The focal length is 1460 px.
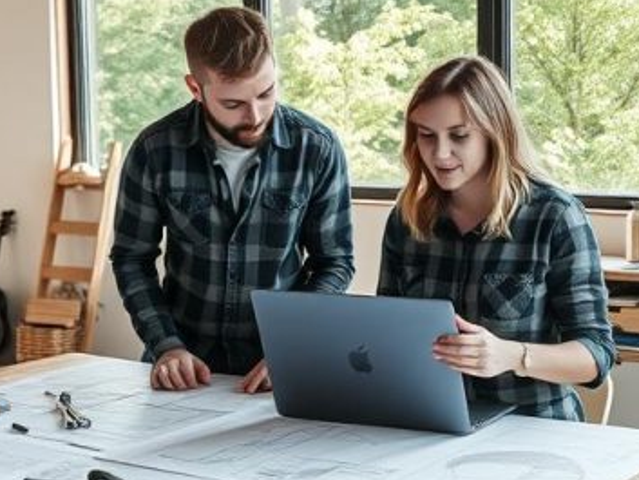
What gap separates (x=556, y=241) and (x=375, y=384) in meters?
0.52

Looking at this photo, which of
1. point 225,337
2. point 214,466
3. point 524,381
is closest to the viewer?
point 214,466

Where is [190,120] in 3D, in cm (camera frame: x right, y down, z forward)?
(-29, -27, 328)

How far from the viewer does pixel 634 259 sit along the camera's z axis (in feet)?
17.7

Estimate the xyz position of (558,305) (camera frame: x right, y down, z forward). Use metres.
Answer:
(0.44, 0.12, 2.78)

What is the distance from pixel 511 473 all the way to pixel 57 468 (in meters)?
0.69

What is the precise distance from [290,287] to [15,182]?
440cm

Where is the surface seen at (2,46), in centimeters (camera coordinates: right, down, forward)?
(-162, -99, 734)

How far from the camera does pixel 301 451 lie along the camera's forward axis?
2.34 meters

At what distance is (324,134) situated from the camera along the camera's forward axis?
3.29 metres

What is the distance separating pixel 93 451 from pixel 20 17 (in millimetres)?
5233

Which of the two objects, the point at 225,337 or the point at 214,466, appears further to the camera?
the point at 225,337

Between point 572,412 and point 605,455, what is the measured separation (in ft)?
1.73

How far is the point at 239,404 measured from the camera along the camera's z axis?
8.96ft

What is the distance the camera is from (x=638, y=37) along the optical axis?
5.68 metres

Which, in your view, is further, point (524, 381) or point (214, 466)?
point (524, 381)

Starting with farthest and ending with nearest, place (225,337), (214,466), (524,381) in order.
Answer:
1. (225,337)
2. (524,381)
3. (214,466)

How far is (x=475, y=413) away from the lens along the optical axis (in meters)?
2.57

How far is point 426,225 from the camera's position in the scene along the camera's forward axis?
2.86 m

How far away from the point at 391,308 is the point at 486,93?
55cm

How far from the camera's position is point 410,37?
245 inches

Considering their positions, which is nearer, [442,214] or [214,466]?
[214,466]

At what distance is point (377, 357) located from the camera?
243 centimetres
